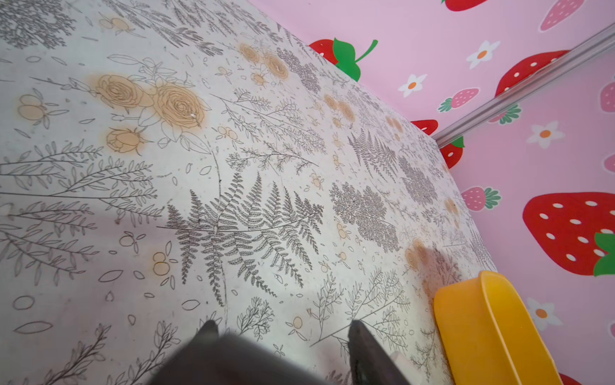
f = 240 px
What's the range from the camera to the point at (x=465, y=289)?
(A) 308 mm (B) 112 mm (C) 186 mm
A
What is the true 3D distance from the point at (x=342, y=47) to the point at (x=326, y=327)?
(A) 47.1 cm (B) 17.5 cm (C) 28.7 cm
A
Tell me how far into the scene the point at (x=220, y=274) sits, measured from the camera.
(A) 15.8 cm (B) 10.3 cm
A
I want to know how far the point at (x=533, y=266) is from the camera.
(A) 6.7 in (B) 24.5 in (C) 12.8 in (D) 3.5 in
B
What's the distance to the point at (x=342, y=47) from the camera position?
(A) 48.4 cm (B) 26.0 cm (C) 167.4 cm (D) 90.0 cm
A
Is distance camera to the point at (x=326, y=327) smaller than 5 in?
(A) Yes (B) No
B
